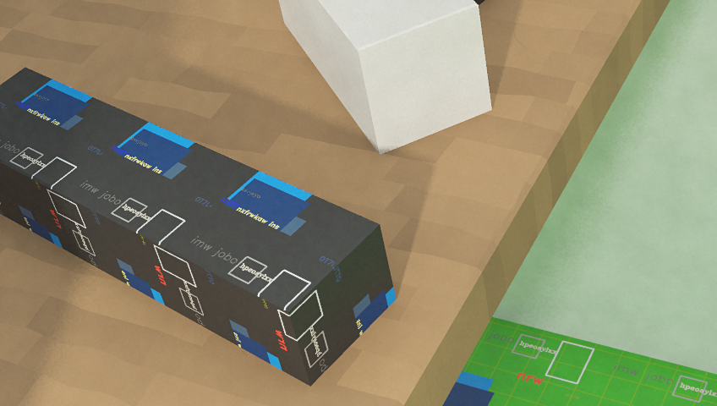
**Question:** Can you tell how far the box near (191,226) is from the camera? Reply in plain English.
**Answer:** Looks like 0.452 metres.

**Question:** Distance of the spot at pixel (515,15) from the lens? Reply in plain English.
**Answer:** 0.579 metres, roughly.

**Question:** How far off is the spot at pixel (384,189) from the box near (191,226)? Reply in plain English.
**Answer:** 0.088 metres or so.

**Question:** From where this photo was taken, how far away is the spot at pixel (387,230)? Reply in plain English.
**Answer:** Somewhere near 0.490 metres.

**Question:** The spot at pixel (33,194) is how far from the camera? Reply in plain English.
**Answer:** Somewhere near 0.498 metres.

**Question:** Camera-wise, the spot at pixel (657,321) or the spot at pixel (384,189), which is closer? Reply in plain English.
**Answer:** I'd say the spot at pixel (384,189).

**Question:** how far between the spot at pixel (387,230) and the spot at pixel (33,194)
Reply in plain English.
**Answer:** Roughly 0.135 metres in a straight line.

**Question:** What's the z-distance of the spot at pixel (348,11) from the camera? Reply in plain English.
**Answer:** Depth: 0.508 metres.

